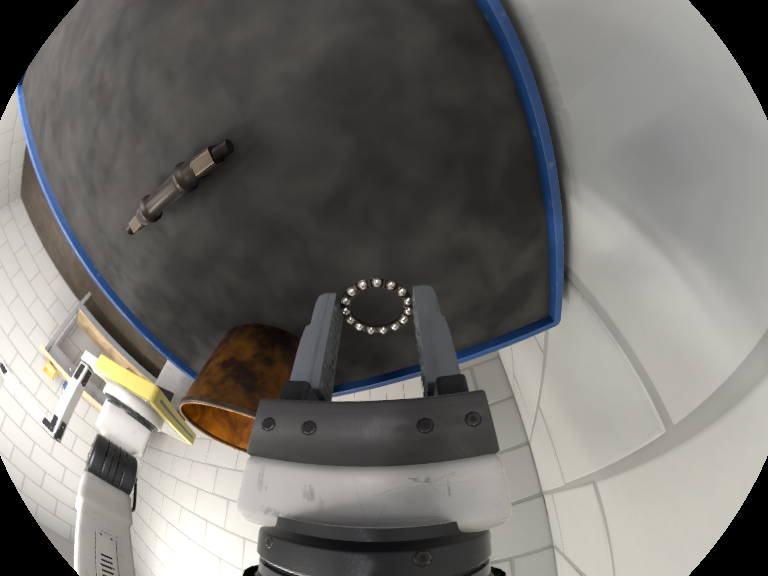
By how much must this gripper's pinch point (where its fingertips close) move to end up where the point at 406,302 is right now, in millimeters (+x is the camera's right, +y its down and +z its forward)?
(15, 0, -5)

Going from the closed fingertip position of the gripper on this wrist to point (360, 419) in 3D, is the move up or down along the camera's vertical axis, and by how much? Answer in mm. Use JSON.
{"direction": "down", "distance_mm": 28}

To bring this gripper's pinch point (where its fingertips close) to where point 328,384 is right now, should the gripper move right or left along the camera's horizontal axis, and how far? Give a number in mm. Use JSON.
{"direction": "left", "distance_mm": 18}

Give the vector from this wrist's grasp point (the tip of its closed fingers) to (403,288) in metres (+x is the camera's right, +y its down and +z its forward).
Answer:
(0.013, -0.007, -0.008)

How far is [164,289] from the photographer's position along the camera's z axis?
0.187 m

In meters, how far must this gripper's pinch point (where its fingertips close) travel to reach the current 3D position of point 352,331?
0.098

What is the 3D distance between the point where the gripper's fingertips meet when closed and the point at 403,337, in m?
0.106

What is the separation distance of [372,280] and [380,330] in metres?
0.033

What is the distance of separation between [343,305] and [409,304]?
0.034m

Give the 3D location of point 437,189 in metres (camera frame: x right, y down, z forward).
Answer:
(0.033, -0.061, 0.146)

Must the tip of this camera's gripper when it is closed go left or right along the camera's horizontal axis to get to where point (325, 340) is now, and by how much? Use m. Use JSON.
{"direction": "left", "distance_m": 0.020}

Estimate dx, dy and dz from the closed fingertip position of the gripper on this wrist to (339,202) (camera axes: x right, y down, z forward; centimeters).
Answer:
(-2.4, -6.0, 2.0)

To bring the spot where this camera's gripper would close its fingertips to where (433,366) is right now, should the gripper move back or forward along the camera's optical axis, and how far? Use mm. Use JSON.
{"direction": "back", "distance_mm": 45}

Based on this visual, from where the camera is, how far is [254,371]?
16.7cm

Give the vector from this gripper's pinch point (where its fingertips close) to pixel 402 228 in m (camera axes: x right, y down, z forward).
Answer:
(0.016, -0.046, 0.032)

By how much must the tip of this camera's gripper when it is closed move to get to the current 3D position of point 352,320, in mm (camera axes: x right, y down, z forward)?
(-13, 10, 3)

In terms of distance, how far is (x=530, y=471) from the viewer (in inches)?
25.69

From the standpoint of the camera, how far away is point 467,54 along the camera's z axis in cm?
9.3

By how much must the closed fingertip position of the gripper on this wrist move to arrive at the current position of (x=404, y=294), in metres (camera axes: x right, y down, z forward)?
(0.014, -0.004, -0.008)

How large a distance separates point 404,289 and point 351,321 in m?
0.034
